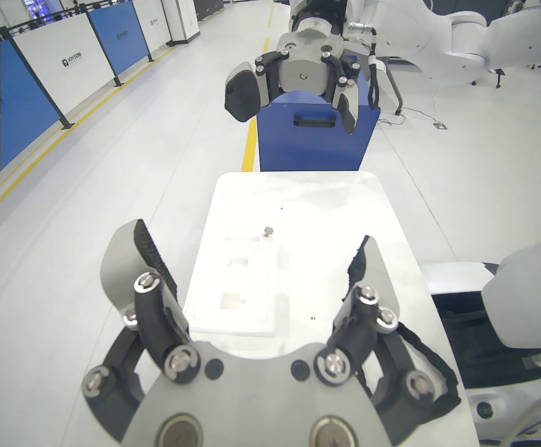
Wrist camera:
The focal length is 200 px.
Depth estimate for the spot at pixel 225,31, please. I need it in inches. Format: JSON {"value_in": 205.2}
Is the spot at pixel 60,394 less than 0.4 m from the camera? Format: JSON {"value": false}
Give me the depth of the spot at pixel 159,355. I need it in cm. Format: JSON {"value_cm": 6.5}
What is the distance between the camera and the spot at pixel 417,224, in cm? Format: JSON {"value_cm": 134.4}
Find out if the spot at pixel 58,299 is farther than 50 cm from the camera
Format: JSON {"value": true}
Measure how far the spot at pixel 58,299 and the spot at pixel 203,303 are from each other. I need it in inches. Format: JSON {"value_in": 52.0}
